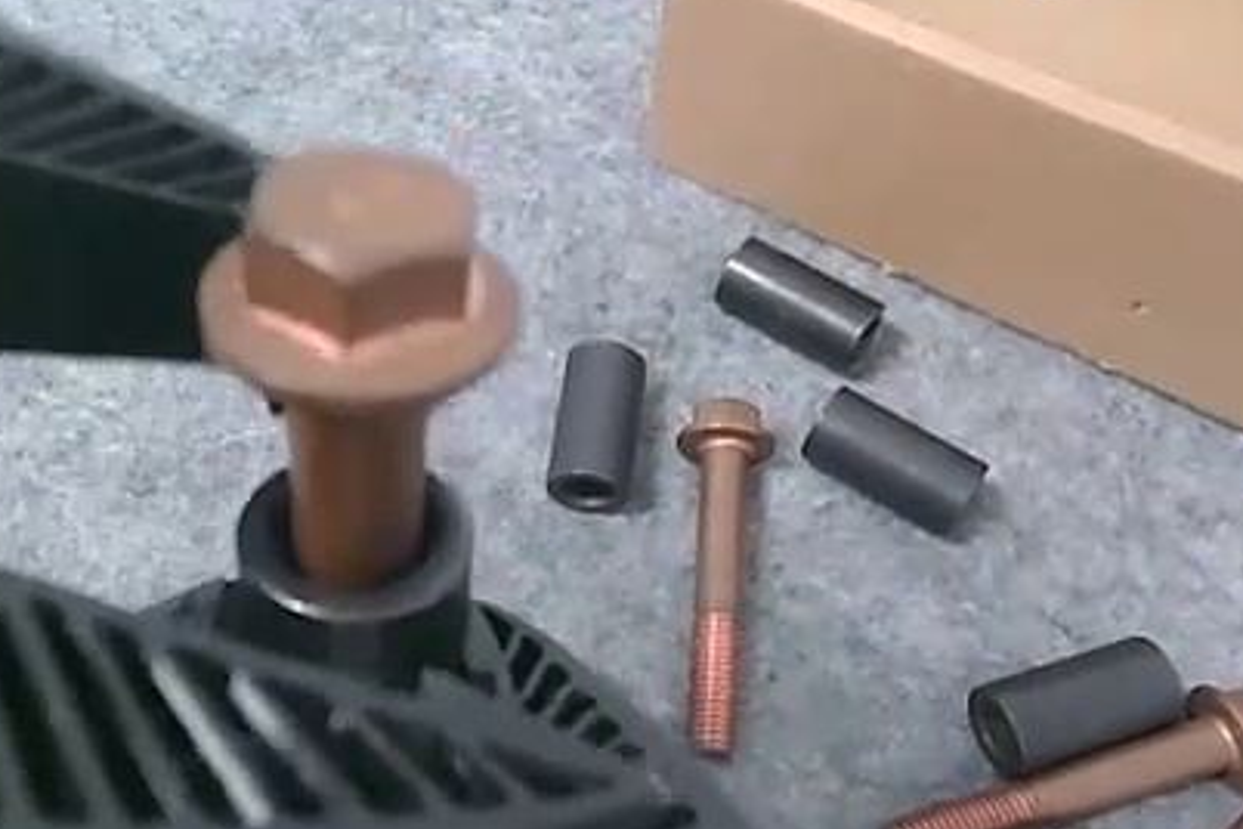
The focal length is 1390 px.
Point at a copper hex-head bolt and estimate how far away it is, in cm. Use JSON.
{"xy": [344, 323], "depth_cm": 8.2}
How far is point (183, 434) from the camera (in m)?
0.317
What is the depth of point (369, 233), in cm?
8.2
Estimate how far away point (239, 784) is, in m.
0.070
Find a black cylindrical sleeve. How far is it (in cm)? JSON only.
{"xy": [354, 635], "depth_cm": 10.4}
